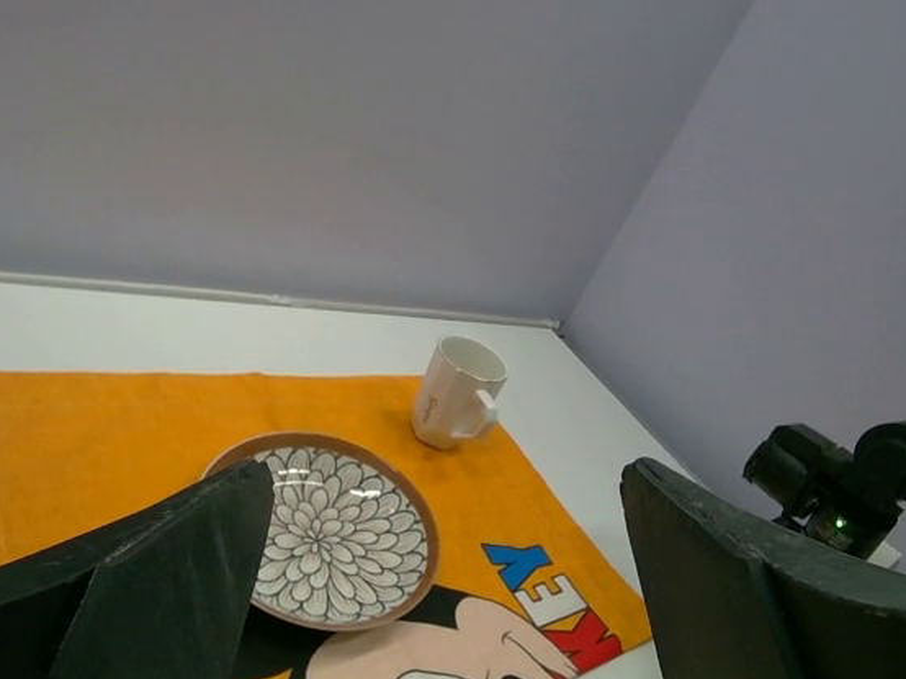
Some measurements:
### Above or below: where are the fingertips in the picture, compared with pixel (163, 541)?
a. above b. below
a. above

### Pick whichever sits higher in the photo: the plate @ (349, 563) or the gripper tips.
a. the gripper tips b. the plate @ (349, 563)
a. the gripper tips

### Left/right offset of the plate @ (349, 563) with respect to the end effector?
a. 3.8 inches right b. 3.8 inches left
b. 3.8 inches left

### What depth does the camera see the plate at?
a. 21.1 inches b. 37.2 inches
a. 21.1 inches

